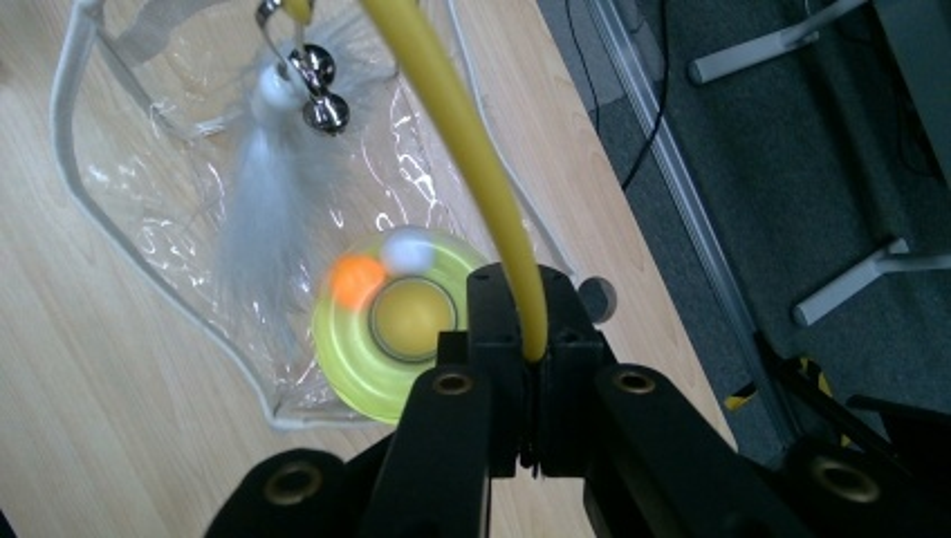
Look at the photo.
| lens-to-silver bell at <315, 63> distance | 42.8 centimetres |
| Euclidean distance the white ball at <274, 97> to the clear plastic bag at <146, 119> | 10.3 centimetres |
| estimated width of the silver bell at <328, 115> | 3.7 centimetres |
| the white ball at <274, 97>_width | 4.5 centimetres |
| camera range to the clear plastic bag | 40.1 centimetres |
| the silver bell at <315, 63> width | 3.2 centimetres |
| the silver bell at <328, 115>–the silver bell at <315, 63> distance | 4.4 centimetres |
